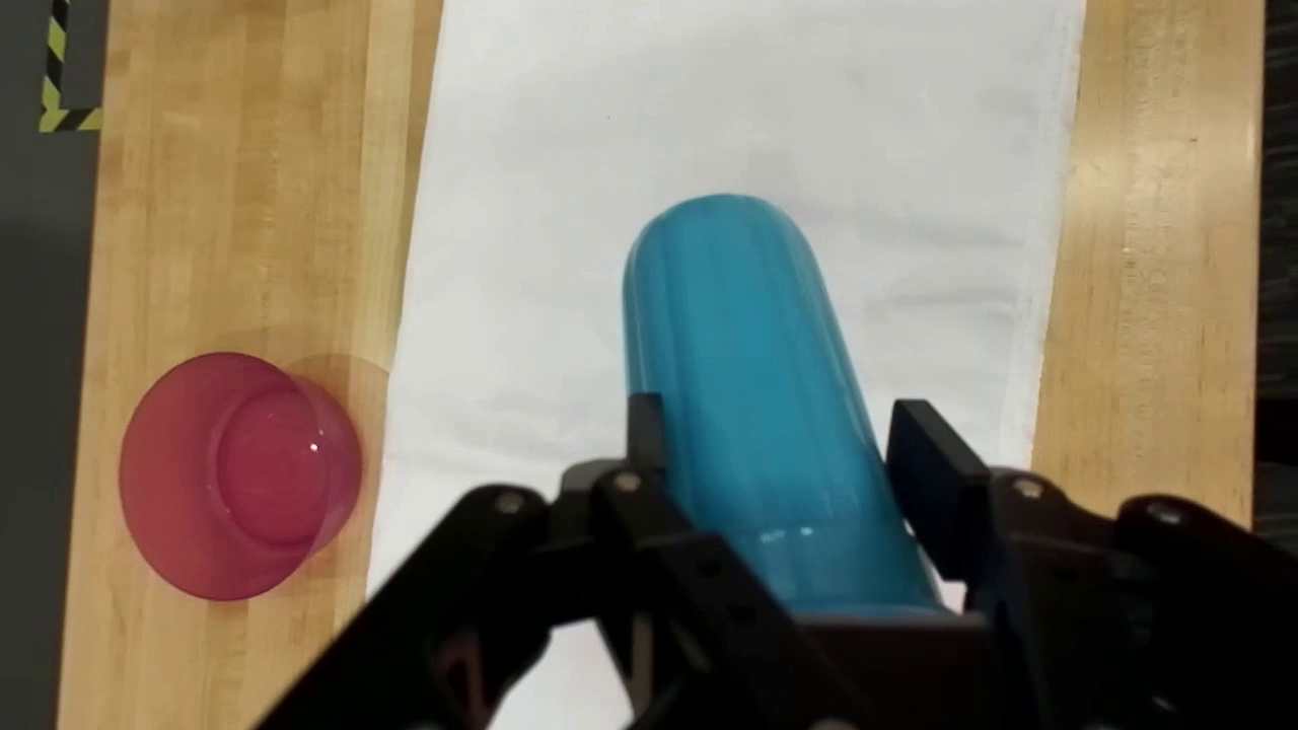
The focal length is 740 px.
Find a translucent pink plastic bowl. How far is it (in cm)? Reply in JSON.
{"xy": [240, 447], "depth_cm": 42.4}
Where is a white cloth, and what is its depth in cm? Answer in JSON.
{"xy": [867, 110], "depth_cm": 34.8}
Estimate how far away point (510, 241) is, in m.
0.386
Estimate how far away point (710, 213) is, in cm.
19.9
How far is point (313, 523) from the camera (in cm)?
41.0
